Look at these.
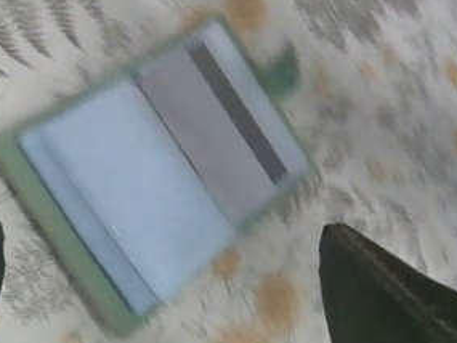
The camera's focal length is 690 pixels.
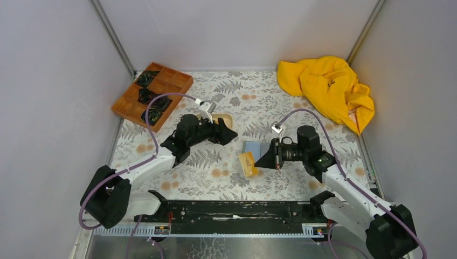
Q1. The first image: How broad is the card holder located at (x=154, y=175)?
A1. 0.101 meters

